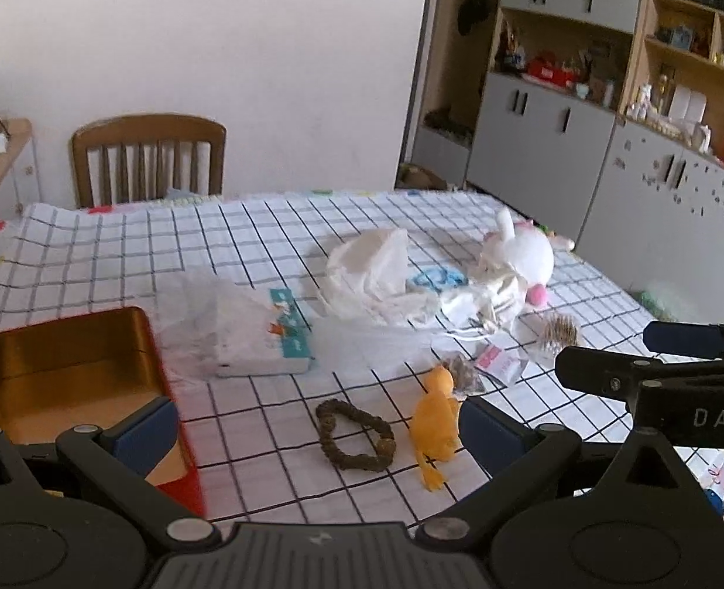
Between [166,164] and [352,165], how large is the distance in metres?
0.672

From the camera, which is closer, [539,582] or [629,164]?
[539,582]

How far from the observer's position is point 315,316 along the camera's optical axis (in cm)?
47.2

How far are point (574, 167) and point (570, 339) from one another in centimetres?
207.6

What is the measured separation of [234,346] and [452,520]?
33.8 cm

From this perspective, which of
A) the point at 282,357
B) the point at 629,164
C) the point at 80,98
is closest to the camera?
the point at 282,357

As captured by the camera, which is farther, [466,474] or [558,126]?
[558,126]

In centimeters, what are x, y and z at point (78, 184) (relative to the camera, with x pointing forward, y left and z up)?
(103.2, 80.0, 31.9)

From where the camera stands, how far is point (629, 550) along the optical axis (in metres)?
0.048

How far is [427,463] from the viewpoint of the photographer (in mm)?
332

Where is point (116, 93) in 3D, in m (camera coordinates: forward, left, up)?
(1.005, 0.680, 0.575)

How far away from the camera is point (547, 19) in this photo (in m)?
2.122

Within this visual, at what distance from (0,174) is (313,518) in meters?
0.871

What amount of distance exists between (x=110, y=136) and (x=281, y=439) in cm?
106.5

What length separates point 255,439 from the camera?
1.066 feet

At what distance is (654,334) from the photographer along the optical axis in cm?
22.4

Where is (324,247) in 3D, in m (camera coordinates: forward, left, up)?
(0.604, 0.051, 0.066)

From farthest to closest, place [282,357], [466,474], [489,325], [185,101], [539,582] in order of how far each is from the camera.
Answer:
[185,101] → [489,325] → [282,357] → [466,474] → [539,582]

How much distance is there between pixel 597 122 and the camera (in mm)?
1972

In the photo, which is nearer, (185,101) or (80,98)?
(80,98)

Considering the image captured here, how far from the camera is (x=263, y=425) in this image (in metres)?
0.338

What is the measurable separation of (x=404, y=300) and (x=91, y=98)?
3.560 feet

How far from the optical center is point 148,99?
106.7 centimetres
